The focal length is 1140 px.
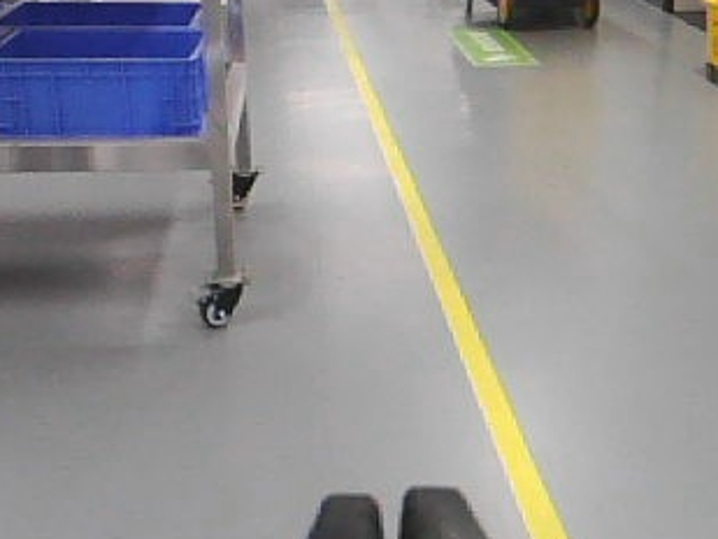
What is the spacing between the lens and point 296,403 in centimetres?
209.8

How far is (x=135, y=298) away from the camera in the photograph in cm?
252.3

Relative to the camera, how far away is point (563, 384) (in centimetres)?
215.7

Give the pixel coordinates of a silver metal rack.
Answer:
[231,56]

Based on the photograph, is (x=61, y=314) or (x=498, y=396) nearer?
(x=498, y=396)

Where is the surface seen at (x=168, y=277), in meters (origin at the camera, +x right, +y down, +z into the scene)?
(-0.431, 0.018, 2.634)

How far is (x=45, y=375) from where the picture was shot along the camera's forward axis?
2.20 m

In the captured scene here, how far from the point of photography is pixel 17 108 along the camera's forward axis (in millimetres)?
2303

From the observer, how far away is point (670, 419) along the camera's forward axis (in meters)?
2.04

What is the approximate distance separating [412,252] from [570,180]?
722 millimetres

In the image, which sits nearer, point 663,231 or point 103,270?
point 103,270

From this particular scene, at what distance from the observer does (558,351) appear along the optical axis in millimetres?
2283

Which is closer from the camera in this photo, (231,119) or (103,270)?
(231,119)

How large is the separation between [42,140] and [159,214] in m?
0.74

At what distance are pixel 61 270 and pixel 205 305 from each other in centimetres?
47.3

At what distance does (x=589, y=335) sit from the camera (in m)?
2.35

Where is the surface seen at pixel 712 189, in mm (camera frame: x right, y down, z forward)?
(991, -225, 3201)

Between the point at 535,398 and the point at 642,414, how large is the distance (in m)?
0.19
